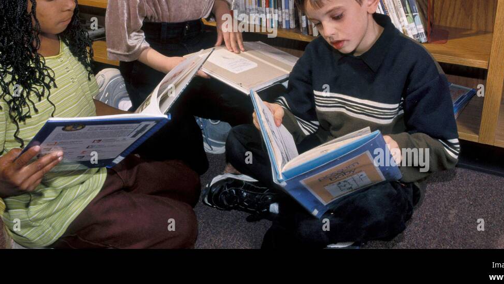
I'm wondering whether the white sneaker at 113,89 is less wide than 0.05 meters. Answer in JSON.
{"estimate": false}

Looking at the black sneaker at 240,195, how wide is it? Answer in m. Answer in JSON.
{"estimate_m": 0.08}

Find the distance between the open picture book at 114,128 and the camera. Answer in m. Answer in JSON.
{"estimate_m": 1.41}

